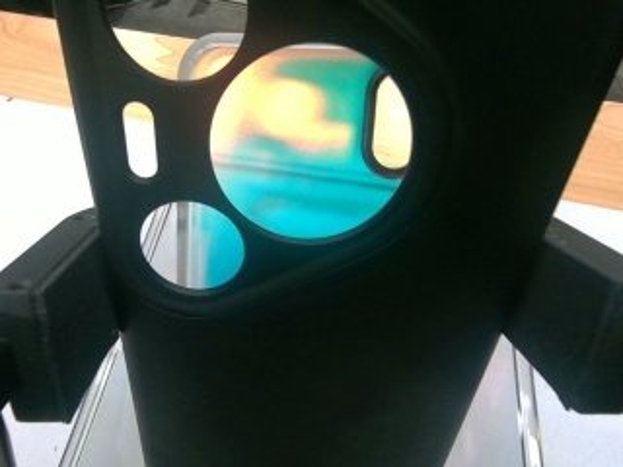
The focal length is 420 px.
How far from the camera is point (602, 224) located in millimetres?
215

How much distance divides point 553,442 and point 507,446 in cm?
1.7

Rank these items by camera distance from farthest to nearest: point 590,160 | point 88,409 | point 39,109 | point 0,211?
point 590,160, point 39,109, point 0,211, point 88,409

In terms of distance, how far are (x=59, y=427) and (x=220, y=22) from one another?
1.555 meters

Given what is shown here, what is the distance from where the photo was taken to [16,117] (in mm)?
231

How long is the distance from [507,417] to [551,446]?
0.055 ft

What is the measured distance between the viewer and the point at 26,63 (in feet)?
0.934

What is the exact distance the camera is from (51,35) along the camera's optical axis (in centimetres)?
30.1

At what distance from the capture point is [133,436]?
15.4 cm

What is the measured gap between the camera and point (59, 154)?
0.718 feet

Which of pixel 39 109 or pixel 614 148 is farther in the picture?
pixel 614 148

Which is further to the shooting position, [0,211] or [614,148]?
[614,148]

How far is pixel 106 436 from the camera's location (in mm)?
153

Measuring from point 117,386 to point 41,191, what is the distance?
4.45 inches

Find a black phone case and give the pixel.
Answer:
(328, 388)

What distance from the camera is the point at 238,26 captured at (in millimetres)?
1451

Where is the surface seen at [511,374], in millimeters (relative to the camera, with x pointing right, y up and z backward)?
(76, -54, -170)

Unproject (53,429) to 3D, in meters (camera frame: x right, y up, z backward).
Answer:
(-0.099, -0.075, -0.153)
